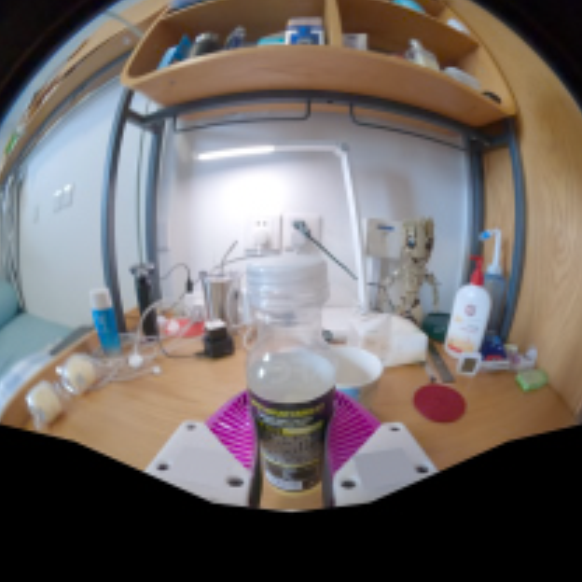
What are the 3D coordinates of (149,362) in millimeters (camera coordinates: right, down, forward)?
(-251, 127, 369)

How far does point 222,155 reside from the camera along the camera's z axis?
52.0 centimetres

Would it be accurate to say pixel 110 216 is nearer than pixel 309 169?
Yes

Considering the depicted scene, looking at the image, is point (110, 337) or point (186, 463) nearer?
point (186, 463)

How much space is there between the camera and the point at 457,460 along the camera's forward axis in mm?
168

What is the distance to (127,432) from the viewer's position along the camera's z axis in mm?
209

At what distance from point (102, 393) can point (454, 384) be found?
21.99 inches

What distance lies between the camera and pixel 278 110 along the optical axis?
458 mm

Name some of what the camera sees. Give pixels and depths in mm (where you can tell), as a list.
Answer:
- wooden table (146, 404): 268 mm
- red lid (440, 404): 270 mm
- small clear bottle (289, 345)
- large clear plastic jug (278, 295)
- wooden shelf (314, 76)
- white bottle (468, 317): 353 mm

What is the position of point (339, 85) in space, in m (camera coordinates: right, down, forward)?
(0.094, -0.400, 0.337)

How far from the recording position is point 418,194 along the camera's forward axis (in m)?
0.524

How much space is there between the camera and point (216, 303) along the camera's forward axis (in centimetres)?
45.7

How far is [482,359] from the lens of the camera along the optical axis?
0.337 meters

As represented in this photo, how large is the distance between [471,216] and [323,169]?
16.54 inches

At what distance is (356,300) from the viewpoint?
592 mm

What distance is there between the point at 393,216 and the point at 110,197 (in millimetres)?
639

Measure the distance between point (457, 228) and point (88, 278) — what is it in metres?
1.208

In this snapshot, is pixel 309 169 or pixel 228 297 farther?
pixel 309 169
